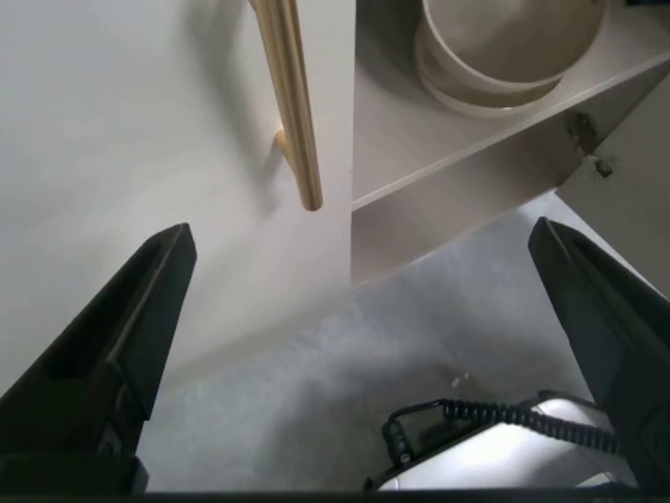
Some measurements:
From where this photo was taken, how far away is point (394, 479)? Give it in centimetres. Format: JSON
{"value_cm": 50.5}
what is distance of point (457, 32) to the camera
Give it in centimetres. Format: JSON
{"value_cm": 42.6}
Which one is less deep in the scene, point (20, 88) or point (330, 101)? Format: JSON
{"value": "point (20, 88)"}
I wonder if point (317, 382) is further away from the camera than point (115, 222). Format: JSON
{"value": true}
Estimate depth: point (236, 266). Give it in centimetres. Format: JSON
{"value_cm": 33.8}
